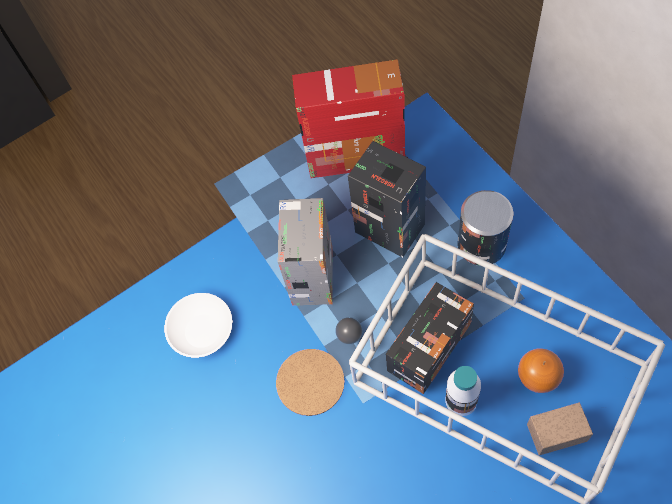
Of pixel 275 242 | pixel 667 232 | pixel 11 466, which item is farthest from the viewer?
pixel 667 232

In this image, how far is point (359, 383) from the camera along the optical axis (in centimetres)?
122.5

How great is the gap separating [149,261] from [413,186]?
1069 millimetres

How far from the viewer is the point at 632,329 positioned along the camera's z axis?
3.736ft

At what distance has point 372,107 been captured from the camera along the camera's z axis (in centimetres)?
123.9

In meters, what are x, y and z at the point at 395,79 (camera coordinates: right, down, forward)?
(0.086, -0.249, 1.227)

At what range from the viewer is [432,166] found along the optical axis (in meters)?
1.387

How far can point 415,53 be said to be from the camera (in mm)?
2286

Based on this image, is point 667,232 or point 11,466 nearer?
point 11,466

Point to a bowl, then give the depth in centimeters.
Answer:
(198, 325), 129.3 centimeters

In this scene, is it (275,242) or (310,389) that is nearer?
(310,389)

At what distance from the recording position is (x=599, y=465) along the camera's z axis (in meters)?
1.150

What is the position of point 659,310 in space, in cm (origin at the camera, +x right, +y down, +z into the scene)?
(67.2, 12.2, 178.0)

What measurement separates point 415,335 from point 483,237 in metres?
0.172

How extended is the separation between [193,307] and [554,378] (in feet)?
1.772

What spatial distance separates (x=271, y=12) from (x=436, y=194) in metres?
1.231

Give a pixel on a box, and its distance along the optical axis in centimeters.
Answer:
(305, 251), 116.1 centimeters

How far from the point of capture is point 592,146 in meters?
1.629

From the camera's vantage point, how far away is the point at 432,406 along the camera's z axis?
1.116 metres
